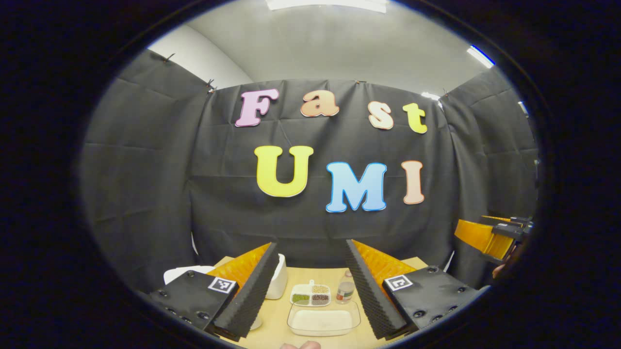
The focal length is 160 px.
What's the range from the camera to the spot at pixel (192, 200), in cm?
83.0
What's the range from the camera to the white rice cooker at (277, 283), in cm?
48.3
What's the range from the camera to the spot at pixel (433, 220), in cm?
79.3
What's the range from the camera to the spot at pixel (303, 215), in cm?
84.6
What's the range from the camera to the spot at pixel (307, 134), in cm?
87.1
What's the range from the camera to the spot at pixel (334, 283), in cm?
63.3
